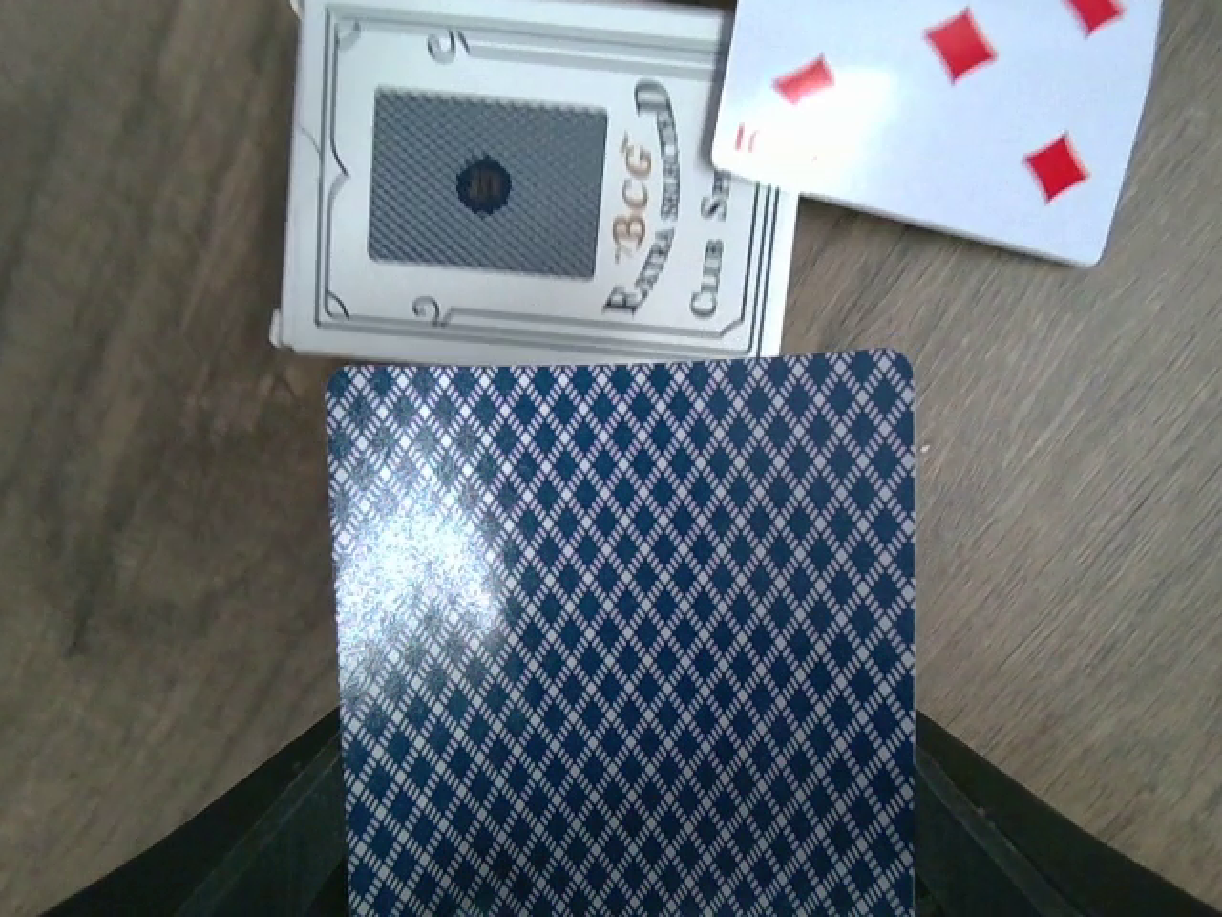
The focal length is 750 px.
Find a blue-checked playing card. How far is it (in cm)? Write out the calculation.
Location: (625, 581)
Edge pixels: (340, 644), (911, 633)
Span in the image = √((911 − 340)² + (644 − 633)²) = 571 px
Real span ≈ 5.4 cm
Distance = focal length × real span / span in the image = 750 × 5.4 / 571 = 7.1 cm
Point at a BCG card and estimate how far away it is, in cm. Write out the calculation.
Location: (510, 199)
Edge pixels: (291, 181), (743, 181)
Span in the image = 743 − 291 = 452 px
Real span ≈ 7.9 cm
Distance = focal length × real span / span in the image = 750 × 7.9 / 452 = 13.1 cm
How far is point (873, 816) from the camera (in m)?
0.070
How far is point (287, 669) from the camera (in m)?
0.163
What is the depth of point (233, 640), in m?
0.162
